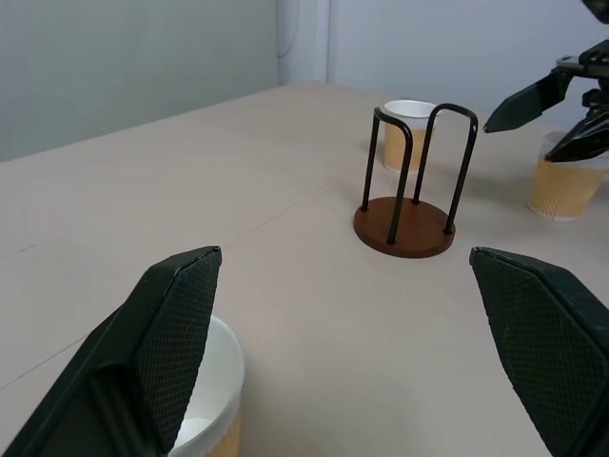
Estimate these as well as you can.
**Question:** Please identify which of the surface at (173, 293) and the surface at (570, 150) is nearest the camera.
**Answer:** surface at (173, 293)

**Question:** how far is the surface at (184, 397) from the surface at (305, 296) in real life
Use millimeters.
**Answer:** 222

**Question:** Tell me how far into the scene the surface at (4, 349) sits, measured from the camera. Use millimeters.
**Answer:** 267

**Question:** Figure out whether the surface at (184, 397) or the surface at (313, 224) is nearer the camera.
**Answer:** surface at (184, 397)

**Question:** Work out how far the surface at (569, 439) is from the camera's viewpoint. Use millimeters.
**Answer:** 65

